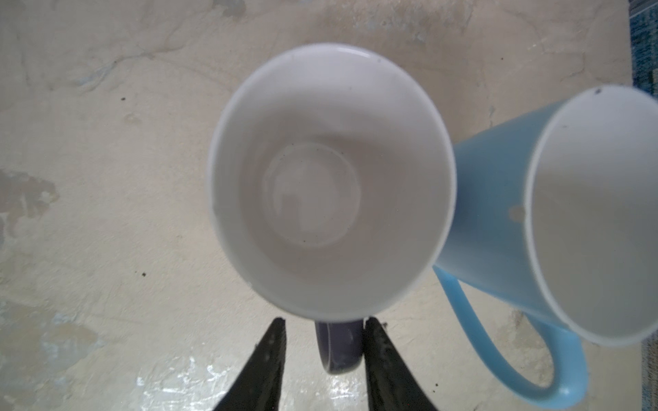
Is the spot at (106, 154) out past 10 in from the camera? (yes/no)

no

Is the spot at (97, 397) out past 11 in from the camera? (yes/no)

no

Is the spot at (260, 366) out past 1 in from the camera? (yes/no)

yes

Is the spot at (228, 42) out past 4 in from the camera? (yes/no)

yes

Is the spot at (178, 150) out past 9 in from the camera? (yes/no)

no

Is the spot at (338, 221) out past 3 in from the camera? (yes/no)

yes

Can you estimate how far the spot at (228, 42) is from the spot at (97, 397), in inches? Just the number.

8.6

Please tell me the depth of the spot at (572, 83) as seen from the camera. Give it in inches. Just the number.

8.3

